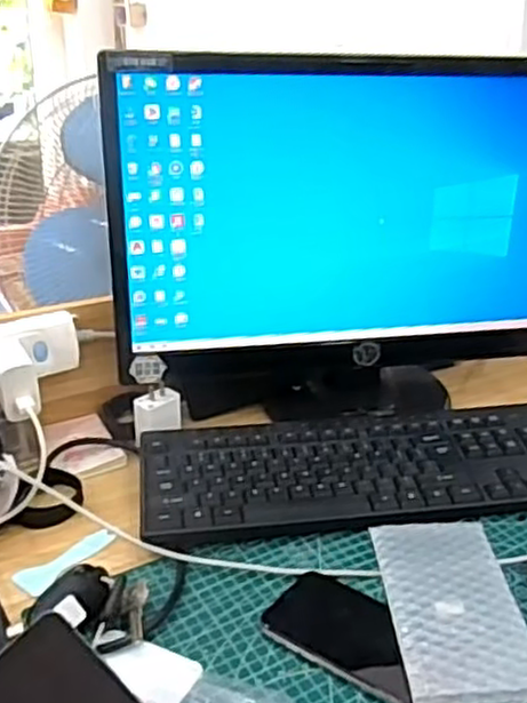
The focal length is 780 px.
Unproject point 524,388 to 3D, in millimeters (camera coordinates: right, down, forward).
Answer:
(296, 42, 873)

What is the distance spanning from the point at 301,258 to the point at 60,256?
1.470 feet

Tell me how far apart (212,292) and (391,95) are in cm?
25.1

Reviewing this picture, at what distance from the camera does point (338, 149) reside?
715mm

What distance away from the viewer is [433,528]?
63.2 cm

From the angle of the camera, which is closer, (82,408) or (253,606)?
(253,606)

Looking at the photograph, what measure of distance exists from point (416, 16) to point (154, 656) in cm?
144.9

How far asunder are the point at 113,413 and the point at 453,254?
14.94 inches

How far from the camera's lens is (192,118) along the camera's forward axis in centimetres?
67.0

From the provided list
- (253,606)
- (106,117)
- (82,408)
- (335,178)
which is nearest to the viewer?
(253,606)

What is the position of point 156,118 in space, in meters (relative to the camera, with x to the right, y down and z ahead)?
(-0.093, -0.201, 0.665)

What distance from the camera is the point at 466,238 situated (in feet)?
2.51

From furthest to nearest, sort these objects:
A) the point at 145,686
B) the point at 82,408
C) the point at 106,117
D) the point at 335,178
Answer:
the point at 82,408 > the point at 335,178 > the point at 106,117 > the point at 145,686

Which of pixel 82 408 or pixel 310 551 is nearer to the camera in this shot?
pixel 310 551

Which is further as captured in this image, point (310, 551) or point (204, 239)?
point (204, 239)

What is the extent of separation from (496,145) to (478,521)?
35.0 centimetres

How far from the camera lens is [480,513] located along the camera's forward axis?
0.67 metres

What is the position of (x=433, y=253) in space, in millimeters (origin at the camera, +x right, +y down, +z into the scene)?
(171, -98, 765)

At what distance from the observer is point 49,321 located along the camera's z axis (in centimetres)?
74.6

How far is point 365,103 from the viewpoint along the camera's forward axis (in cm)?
69.9

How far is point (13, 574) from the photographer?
627mm

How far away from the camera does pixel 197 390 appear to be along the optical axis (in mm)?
845

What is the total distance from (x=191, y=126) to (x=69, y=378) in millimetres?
285
